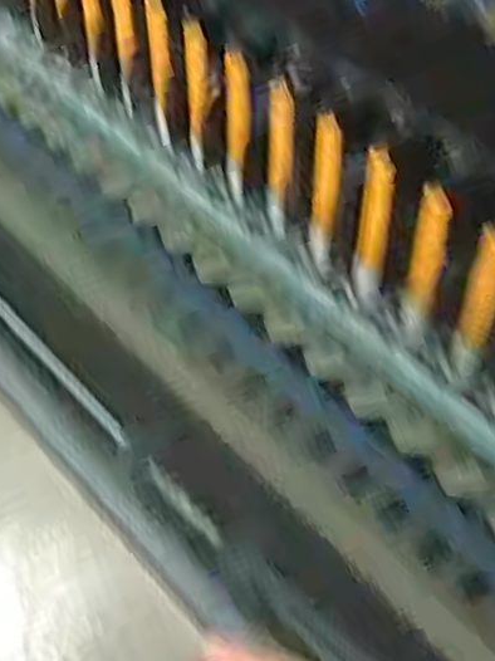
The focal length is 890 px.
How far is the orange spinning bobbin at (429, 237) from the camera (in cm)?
83.5
